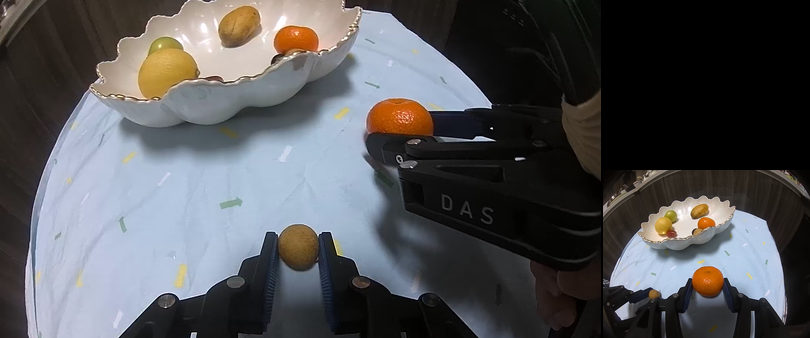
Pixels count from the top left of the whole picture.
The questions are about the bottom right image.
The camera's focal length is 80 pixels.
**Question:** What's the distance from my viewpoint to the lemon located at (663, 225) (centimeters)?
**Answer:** 19.0 centimeters.

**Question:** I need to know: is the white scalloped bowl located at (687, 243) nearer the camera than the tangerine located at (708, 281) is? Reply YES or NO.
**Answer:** NO.

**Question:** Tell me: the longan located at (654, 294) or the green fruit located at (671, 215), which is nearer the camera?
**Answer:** The longan.

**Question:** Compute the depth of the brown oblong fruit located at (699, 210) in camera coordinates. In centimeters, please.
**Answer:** 24.6 centimeters.

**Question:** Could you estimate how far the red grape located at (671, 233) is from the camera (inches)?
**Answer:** 7.9 inches.

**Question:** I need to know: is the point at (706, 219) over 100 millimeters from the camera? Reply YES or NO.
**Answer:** YES.

